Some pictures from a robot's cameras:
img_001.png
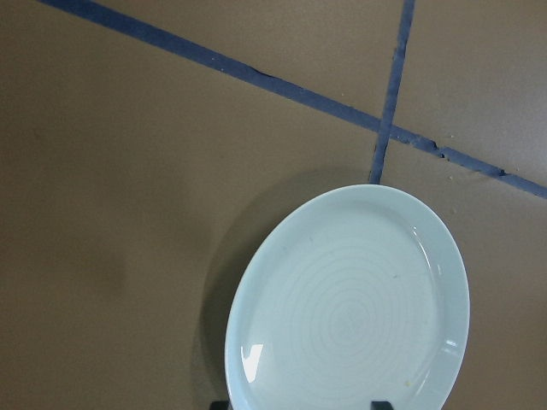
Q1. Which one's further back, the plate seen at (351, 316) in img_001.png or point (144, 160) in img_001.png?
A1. the plate seen at (351, 316) in img_001.png

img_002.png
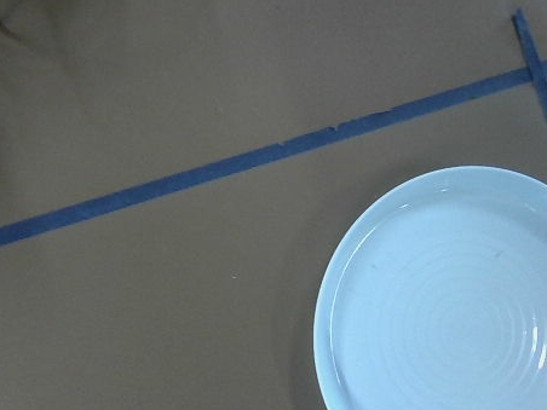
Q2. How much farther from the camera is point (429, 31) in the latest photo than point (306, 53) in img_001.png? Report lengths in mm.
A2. 58 millimetres

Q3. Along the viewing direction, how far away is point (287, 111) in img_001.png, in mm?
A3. about 247 millimetres

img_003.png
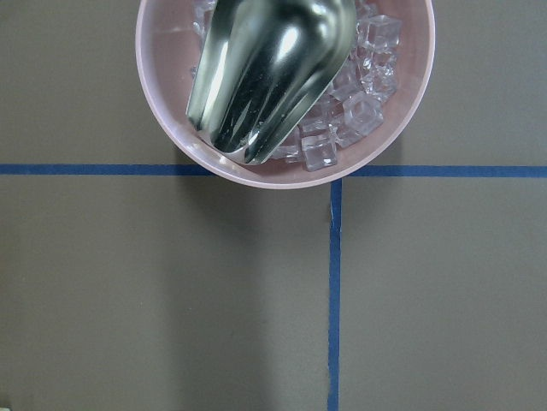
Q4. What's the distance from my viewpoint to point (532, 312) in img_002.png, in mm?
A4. about 310 millimetres

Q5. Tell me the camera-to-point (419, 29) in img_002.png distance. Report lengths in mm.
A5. about 308 millimetres

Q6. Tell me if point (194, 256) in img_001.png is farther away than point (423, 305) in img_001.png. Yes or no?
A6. no

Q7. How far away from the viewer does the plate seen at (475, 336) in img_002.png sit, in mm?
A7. about 304 millimetres

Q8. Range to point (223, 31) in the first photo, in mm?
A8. about 228 millimetres

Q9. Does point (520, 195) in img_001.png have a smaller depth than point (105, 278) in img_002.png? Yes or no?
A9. no

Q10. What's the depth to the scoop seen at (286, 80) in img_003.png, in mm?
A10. about 284 millimetres

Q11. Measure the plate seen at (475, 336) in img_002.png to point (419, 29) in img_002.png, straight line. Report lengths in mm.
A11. about 168 millimetres

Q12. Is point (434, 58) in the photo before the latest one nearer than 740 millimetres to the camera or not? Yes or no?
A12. yes

